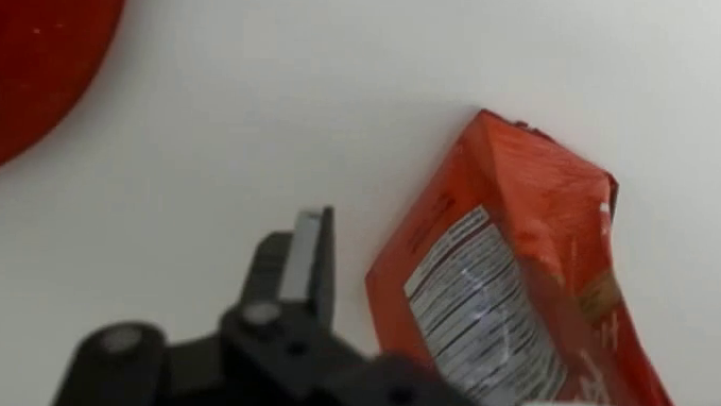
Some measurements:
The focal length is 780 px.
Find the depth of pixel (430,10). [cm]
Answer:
30.4 cm.
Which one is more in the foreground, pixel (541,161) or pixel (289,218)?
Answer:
Pixel (541,161).
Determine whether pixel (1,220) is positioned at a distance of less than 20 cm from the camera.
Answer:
No.
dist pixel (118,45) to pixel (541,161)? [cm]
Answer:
17.4 cm.
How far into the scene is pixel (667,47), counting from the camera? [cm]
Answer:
31.1 cm.
